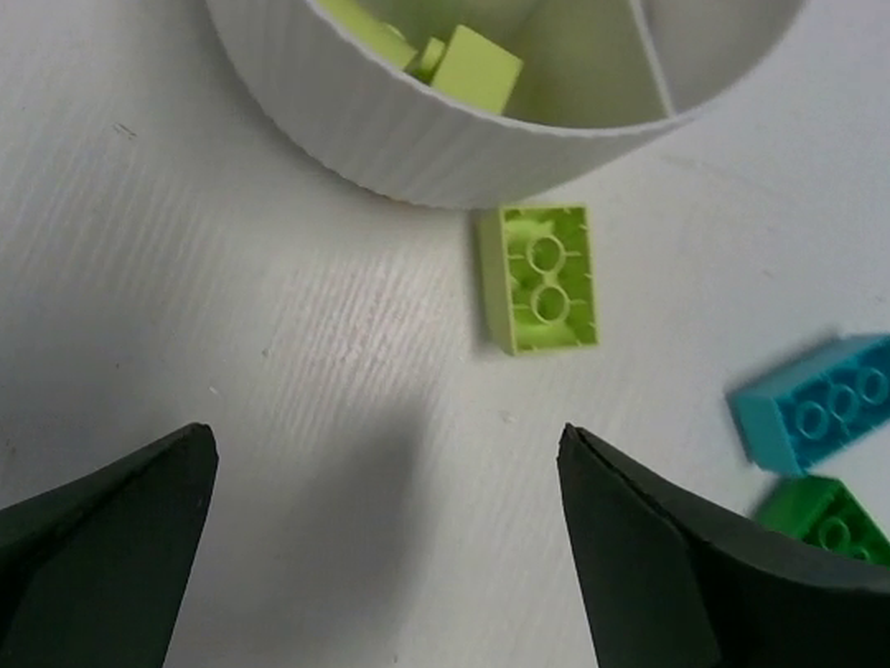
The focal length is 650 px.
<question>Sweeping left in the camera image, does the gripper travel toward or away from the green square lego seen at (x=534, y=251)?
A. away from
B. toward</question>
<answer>A. away from</answer>
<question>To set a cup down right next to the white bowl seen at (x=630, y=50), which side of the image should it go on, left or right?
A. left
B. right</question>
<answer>B. right</answer>
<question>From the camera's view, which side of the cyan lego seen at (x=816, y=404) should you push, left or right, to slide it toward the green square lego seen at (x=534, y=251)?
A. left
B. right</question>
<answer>B. right</answer>
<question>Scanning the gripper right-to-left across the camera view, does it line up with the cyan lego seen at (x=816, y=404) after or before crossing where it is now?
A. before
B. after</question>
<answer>A. before</answer>
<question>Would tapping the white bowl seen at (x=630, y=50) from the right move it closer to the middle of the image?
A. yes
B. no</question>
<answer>A. yes</answer>
